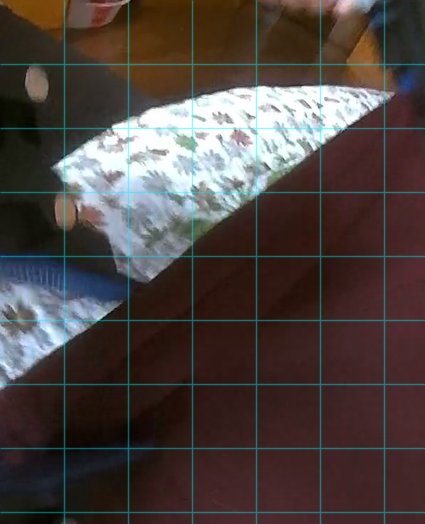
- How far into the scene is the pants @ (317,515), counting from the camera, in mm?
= 114
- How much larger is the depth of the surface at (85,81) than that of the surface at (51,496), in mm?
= 190
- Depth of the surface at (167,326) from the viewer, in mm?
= 140
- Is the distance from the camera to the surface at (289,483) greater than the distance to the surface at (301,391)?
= No
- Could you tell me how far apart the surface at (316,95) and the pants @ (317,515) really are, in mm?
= 316
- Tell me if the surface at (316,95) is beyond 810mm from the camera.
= No
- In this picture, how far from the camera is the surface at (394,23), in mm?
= 249
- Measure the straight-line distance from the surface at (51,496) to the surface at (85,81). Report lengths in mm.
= 258
